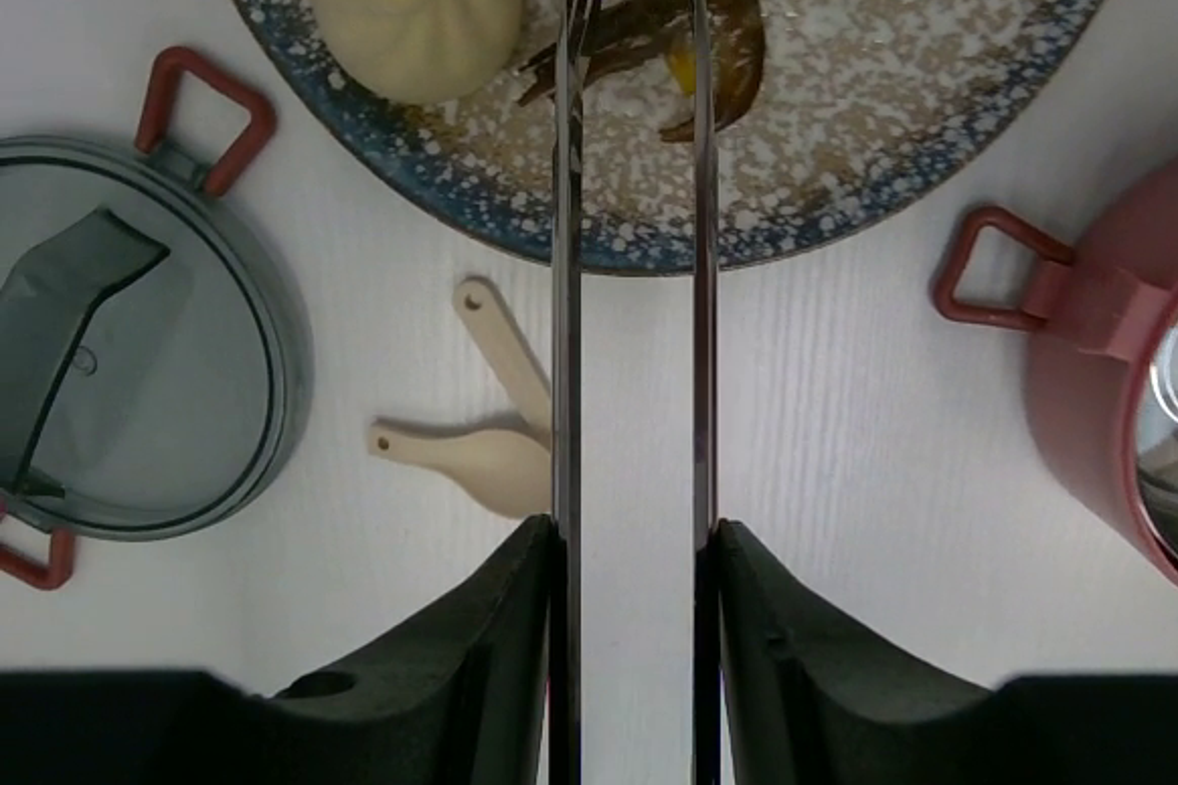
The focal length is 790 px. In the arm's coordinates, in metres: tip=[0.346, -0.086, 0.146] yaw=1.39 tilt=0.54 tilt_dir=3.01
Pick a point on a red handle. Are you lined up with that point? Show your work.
Red handle: at (177, 61)
Going straight down, the gripper lands at: (655, 367)
Error right in the image ≈ -0.153 m
Error up in the image ≈ 0.097 m
Image right, in the arm's axes = (cos(yaw), sin(yaw)) = (cos(1.39), sin(1.39)) = (0.180, 0.984)
Image up, in the arm's axes = (-sin(yaw), cos(yaw)) = (-0.984, 0.180)
Move = error right × image right + error up × image up = -0.153 × (0.180, 0.984) + 0.097 × (-0.984, 0.180) = (-0.123, -0.133) m
Goal = tip + move = (0.346, -0.086) + (-0.123, -0.133) = (0.223, -0.219) m
Length of the move = √((-0.123)² + (-0.133)²) = 0.181 m
Lined up (within 0.02 m)? 0.181 ≥ 0.02, so no
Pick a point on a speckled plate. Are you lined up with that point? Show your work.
Speckled plate: at (911, 51)
Going straight down, the gripper lands at: (655, 367)
Error right in the image ≈ 0.076 m
Error up in the image ≈ 0.102 m
Image right, in the arm's axes = (cos(yaw), sin(yaw)) = (cos(1.39), sin(1.39)) = (0.180, 0.984)
Image up, in the arm's axes = (-sin(yaw), cos(yaw)) = (-0.984, 0.180)
Move = error right × image right + error up × image up = 0.076 × (0.180, 0.984) + 0.102 × (-0.984, 0.180) = (-0.087, 0.093) m
Goal = tip + move = (0.346, -0.086) + (-0.087, 0.093) = (0.259, 0.007) m
Length of the move = √((-0.087)² + 0.093²) = 0.127 m
Lined up (within 0.02 m)? 0.127 ≥ 0.02, so no
